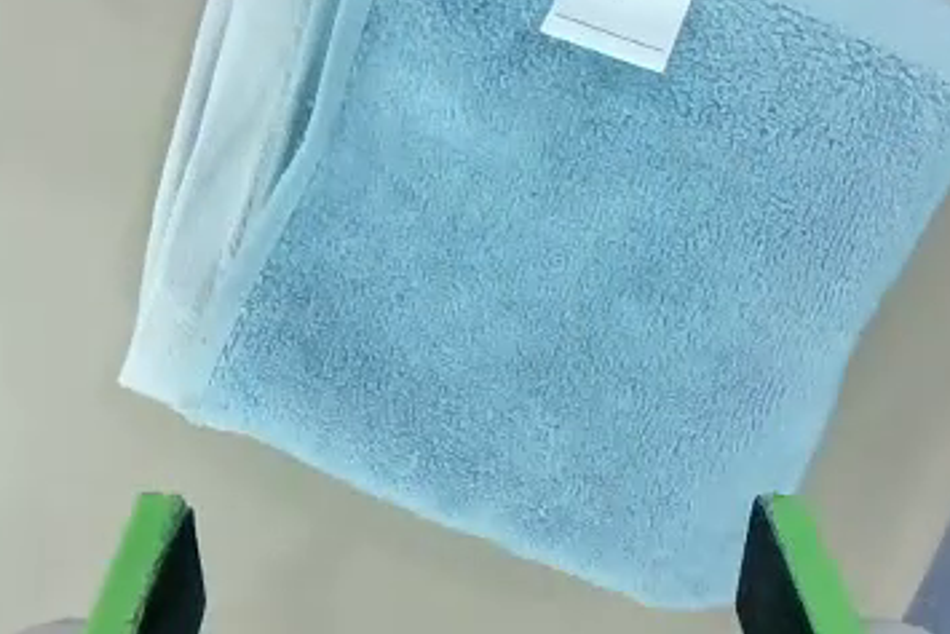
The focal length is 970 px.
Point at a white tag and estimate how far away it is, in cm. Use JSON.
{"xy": [619, 4], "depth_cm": 24.1}
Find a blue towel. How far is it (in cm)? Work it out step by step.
Location: (547, 290)
Edge pixels: (249, 71), (861, 328)
Size in the image = sqrt((861 - 249)^2 + (328 - 71)^2) = 664 px
Actual size ≈ 17.8 cm
Depth = focal length * actual size / size in the image = 970 * 17.8 / 664 = 26.0 cm
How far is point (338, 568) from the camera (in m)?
0.32
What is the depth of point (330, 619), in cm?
32.6
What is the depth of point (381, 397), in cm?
25.8
